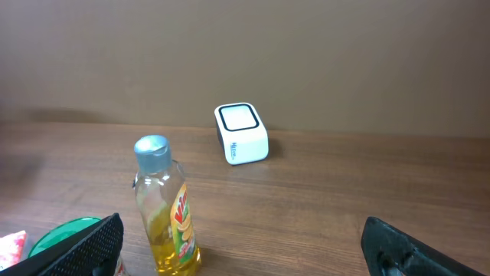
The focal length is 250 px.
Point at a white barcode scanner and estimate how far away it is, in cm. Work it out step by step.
Pixel: (242, 133)
Edges: (218, 136), (265, 128)
Size in pixels = √((265 - 218)² + (136 - 128)²) = 48 px
Physical size ≈ 9.4 cm
Distance = focal length × physical size / size in pixels = 250 × 9.4 / 48 = 49.0 cm
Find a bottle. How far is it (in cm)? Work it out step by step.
Pixel: (161, 188)
Edges: (140, 211), (188, 201)
Size in pixels = √((188 - 140)² + (211 - 201)²) = 49 px
Physical size ≈ 4.4 cm
Distance = focal length × physical size / size in pixels = 250 × 4.4 / 49 = 22.4 cm
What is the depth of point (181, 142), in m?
0.600
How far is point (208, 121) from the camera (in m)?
0.665
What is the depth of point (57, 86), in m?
0.717
